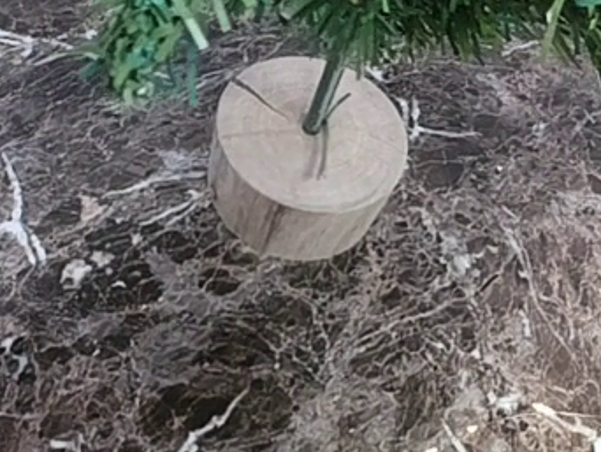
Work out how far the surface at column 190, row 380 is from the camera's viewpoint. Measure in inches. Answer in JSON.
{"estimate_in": 10.4}
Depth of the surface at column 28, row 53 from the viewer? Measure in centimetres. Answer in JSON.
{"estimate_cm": 33.1}
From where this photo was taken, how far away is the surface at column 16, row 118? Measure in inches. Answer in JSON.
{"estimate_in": 12.1}
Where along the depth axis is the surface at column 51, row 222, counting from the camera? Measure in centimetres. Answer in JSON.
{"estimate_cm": 28.5}
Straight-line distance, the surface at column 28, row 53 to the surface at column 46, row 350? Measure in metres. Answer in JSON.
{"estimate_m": 0.185}
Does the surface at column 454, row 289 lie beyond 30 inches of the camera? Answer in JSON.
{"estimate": false}
